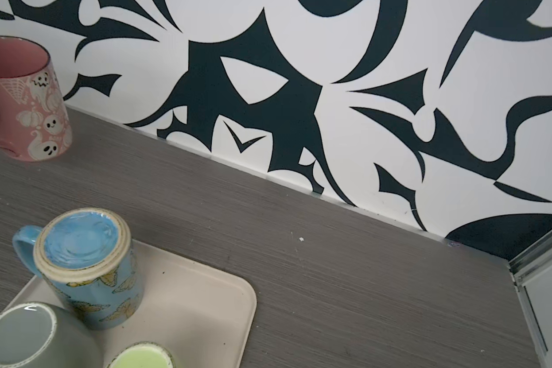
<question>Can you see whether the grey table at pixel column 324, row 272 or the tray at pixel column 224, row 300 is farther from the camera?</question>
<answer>the grey table</answer>
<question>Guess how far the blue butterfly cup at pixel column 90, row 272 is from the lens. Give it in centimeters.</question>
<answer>27.6cm</answer>
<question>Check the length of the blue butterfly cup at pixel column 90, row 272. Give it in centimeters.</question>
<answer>13.1cm</answer>
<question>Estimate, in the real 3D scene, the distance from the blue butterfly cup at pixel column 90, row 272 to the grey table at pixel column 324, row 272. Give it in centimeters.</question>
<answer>31.5cm</answer>
